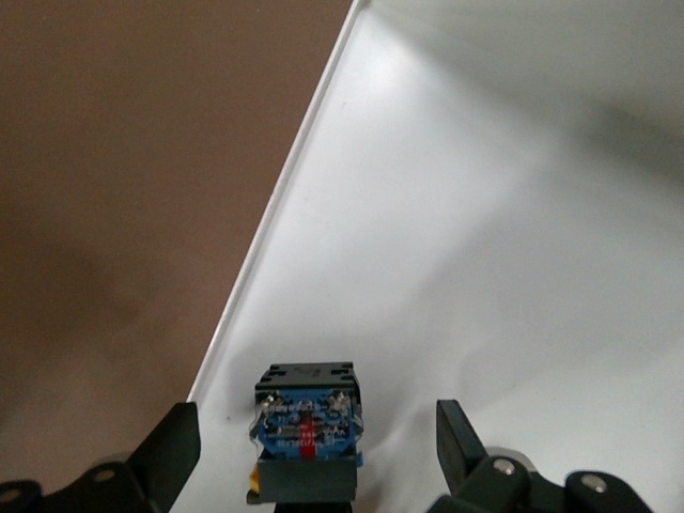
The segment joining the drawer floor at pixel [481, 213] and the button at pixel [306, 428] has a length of 10.6 cm.
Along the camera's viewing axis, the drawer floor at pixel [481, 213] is 16.8 cm out.
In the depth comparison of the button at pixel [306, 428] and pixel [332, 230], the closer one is the button at pixel [306, 428].
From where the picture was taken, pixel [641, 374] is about 16.8 cm away.
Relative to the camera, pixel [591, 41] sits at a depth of 13.1 cm.
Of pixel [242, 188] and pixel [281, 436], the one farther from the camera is pixel [242, 188].
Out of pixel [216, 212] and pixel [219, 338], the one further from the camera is pixel [216, 212].
